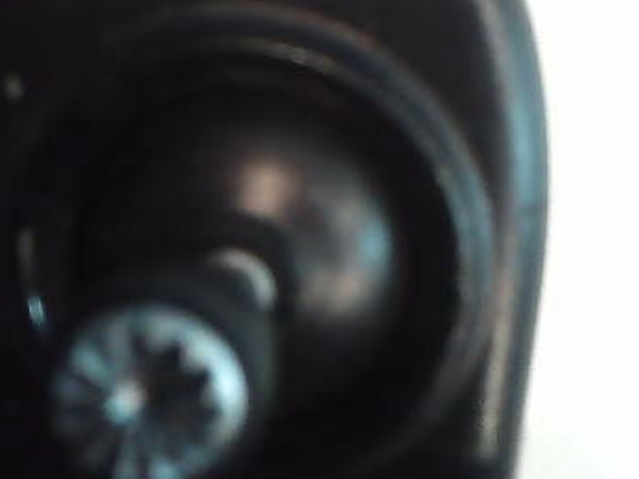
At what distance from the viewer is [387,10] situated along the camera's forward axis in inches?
2.05

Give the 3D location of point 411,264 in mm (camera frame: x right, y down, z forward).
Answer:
(6, 2, 55)

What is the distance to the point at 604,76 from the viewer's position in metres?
0.089

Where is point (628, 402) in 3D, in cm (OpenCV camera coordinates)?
(3.8, 2.0, 10.0)

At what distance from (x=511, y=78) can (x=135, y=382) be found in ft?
0.100

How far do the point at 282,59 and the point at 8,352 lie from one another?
0.095ft

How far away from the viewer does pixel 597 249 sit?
95 millimetres

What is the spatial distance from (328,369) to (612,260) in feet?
0.168

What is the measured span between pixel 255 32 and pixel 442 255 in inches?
0.73

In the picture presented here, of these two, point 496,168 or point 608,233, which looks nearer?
point 496,168

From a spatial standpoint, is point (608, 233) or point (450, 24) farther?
point (608, 233)

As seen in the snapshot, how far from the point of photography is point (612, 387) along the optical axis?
10.0cm

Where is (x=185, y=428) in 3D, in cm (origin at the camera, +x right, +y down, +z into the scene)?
(-0.8, 1.2, 5.3)

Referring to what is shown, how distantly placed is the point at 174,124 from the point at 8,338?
20 millimetres

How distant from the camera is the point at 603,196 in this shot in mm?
93

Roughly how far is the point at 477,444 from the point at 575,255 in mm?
44

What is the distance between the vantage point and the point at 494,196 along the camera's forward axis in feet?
0.176

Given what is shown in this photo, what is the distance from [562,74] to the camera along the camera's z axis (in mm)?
89

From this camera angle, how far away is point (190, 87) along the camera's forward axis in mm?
55

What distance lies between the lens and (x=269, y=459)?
0.059 metres
